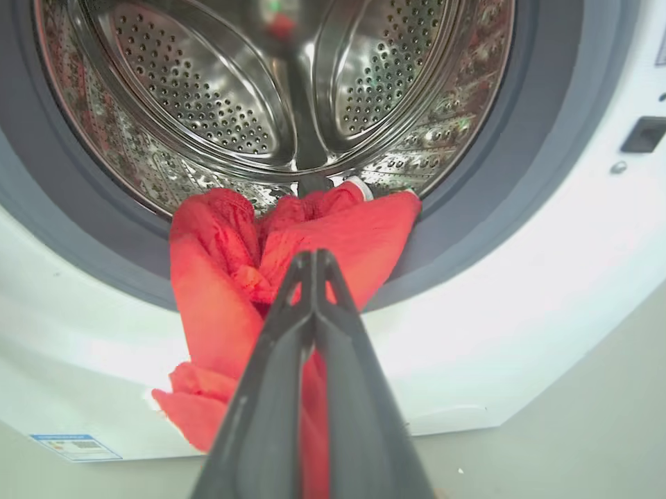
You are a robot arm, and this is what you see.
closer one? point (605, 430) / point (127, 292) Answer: point (127, 292)
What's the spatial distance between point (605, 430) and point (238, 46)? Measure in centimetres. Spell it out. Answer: eighty-one centimetres
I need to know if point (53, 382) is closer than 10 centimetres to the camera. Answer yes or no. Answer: no
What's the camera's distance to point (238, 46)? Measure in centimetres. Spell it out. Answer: forty-seven centimetres
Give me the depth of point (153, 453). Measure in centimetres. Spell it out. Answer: forty-four centimetres
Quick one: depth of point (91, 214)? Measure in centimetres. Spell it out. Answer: twenty-two centimetres
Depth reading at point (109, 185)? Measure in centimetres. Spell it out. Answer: twenty-six centimetres
